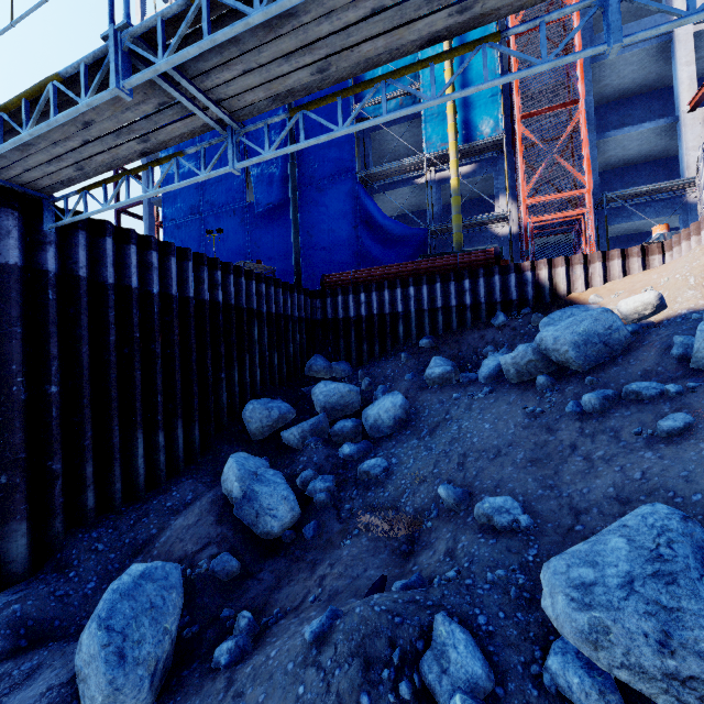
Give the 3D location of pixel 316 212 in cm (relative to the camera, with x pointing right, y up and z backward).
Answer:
(-222, 864, -2184)

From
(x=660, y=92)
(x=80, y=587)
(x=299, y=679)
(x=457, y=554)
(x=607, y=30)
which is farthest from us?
(x=660, y=92)

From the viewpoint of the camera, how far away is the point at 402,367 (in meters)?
12.3

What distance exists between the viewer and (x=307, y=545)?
6246 mm

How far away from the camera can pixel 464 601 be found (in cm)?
351

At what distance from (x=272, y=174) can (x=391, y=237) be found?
939 centimetres

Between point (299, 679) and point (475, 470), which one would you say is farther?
point (475, 470)

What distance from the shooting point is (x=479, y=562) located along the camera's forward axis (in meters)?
3.97

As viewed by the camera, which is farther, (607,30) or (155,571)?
(155,571)

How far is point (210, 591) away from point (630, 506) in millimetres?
5621

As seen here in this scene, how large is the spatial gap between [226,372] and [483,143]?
17.9 meters

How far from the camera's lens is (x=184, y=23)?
283cm

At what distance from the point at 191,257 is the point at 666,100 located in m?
27.2

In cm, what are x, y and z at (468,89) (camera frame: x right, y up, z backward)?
(111, 252, -338)

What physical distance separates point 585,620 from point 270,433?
27.5 ft

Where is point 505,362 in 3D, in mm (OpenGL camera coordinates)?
(3620, -247, -8305)

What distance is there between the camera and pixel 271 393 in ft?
37.6

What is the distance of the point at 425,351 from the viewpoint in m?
12.6

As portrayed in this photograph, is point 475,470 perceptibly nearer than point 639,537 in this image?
No

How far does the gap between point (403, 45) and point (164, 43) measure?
2168mm

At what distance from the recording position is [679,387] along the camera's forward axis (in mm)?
5086

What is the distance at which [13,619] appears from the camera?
476cm

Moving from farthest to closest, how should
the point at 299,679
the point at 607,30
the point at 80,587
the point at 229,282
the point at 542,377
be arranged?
the point at 229,282 > the point at 542,377 > the point at 80,587 > the point at 299,679 > the point at 607,30
